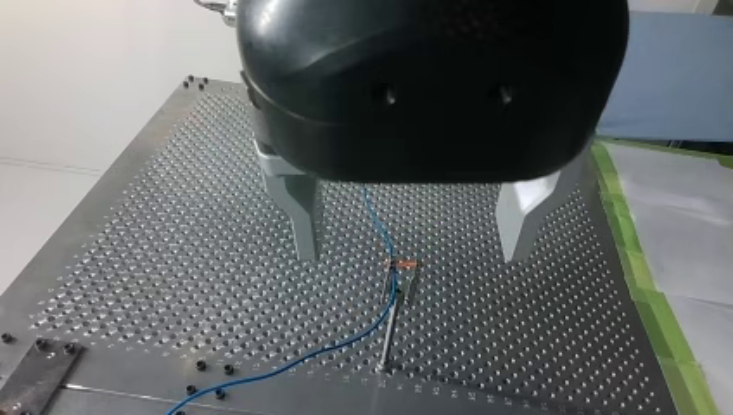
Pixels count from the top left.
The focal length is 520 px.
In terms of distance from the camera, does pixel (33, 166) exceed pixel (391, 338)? Yes.
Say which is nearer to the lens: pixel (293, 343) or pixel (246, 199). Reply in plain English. I'd say pixel (293, 343).
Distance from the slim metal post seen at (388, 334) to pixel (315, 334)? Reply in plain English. Around 10.3 centimeters.
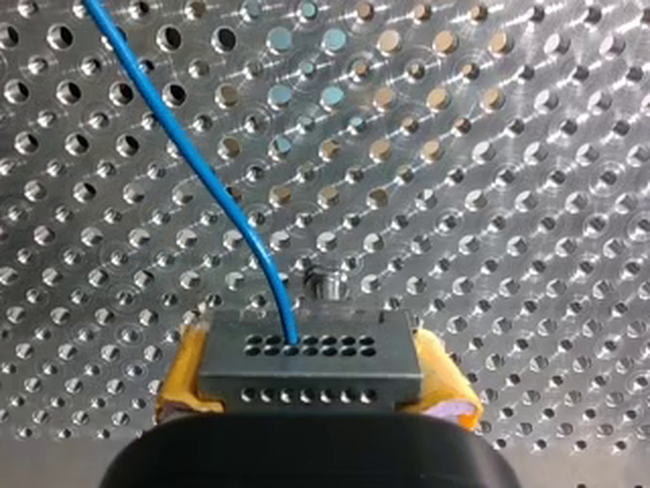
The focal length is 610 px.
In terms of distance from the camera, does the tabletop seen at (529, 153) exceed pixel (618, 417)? No.
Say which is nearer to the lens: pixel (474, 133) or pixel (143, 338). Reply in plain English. I'd say pixel (474, 133).
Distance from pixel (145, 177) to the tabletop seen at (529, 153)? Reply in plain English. Around 15.4 centimeters.
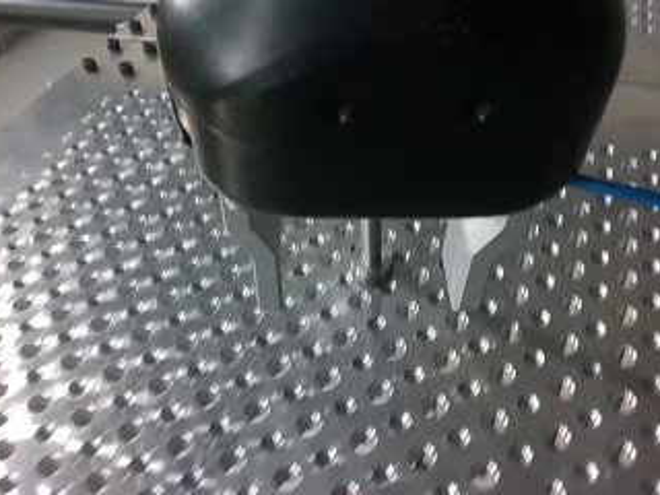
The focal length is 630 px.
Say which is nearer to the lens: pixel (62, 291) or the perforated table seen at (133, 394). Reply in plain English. I'd say the perforated table seen at (133, 394).
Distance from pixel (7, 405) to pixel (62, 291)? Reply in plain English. Around 5.9 centimeters.
